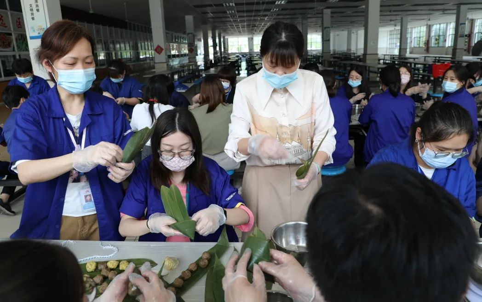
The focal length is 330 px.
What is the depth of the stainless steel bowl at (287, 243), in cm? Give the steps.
Endpoints: (302, 221), (302, 266)
Real span ≈ 16.9 cm
Span in the image = 266 − 221 = 45 px
Distance = focal length × real span / span in the image = 330 × 16.9 / 45 = 123.9 cm
